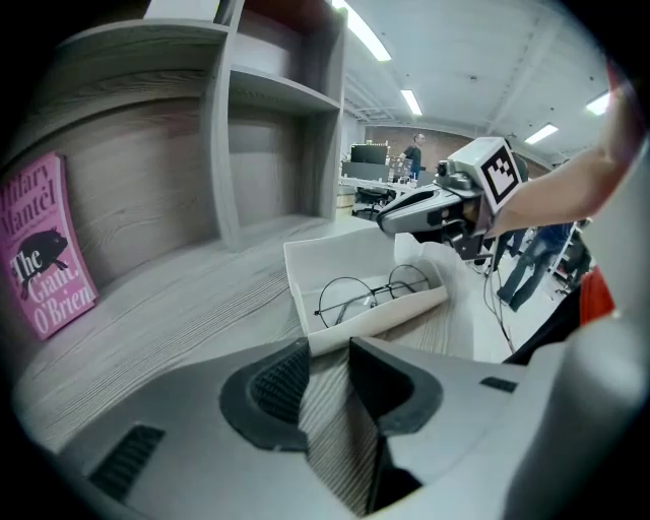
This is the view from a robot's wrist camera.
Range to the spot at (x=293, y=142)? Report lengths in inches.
13.3 inches
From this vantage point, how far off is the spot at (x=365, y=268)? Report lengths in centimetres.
18.6 centimetres
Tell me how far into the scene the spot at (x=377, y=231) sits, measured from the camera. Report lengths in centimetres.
18.6 centimetres
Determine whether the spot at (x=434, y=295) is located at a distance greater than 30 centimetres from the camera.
no
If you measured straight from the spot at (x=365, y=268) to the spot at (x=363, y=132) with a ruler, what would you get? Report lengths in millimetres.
5413 millimetres
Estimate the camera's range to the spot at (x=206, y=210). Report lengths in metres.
0.256 metres
